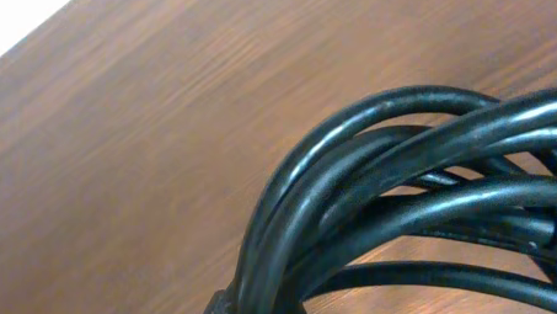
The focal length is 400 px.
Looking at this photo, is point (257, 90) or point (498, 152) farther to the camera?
point (257, 90)

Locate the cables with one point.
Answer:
(410, 100)

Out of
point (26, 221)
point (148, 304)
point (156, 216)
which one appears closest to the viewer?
point (148, 304)

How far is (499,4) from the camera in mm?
272

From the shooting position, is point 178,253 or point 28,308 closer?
point 178,253

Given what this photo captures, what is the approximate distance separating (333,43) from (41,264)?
1.019 feet

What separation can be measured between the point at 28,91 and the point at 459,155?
483 millimetres

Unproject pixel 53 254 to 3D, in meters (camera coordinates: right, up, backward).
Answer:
(-0.197, -0.085, -0.338)

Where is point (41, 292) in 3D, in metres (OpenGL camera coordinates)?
(-0.203, -0.116, -0.327)

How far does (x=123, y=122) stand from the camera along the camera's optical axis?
0.363 meters

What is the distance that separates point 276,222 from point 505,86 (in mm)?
225

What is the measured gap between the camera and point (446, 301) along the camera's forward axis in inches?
8.65

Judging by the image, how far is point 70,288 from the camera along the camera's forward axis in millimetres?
317

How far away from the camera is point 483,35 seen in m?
0.268

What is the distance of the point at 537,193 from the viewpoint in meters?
0.085

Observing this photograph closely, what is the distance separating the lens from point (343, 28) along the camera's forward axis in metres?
0.311

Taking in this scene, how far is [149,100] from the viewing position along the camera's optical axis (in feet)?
1.186
